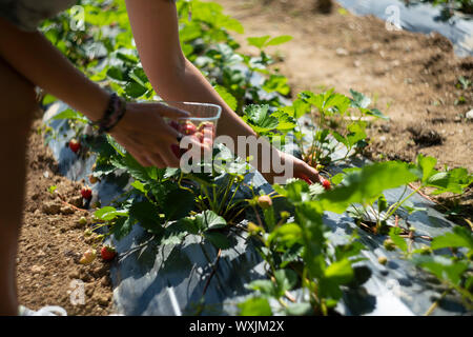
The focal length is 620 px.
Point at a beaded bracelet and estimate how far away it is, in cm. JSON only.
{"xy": [111, 114], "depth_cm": 93.0}
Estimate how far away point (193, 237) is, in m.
1.137
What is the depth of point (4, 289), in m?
0.884
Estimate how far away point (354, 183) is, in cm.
87.7
